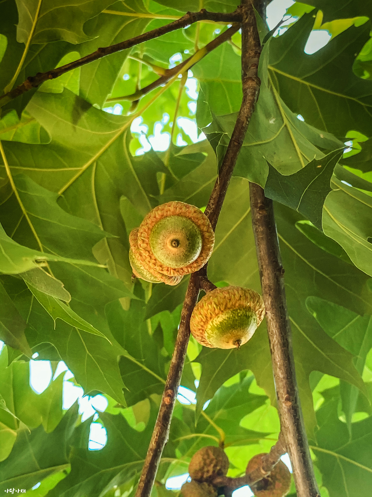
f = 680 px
Q: Report the depth value at point (92, 308). In mm, please. Just the number.
A: 190
Q: camera distance: the yellow-brown acorn cap at (181, 212) less than point (101, 212)?
A: Yes.
Q: Would point (315, 355) be farther from the viewpoint than the small acorn at bottom at (227, 317)?
A: Yes.
Q: From the small acorn at bottom at (227, 317), how far is the acorn at (175, 239) in mm? Just the number.
A: 23
